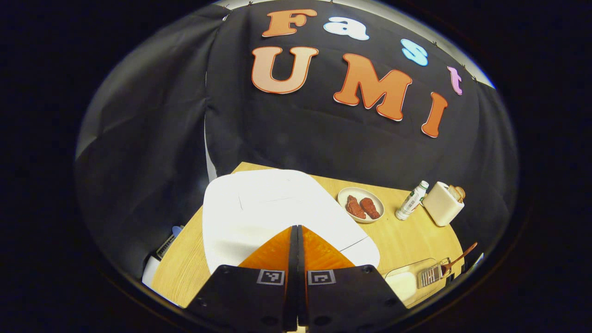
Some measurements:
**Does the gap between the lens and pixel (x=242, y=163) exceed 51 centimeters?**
yes

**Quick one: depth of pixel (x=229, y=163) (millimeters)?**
828 millimeters, roughly.

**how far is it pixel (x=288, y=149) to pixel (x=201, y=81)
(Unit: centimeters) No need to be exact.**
That's roughly 65 centimeters.

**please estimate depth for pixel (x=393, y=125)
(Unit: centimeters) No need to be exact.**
Roughly 56 centimeters.

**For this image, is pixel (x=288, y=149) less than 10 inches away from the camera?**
no

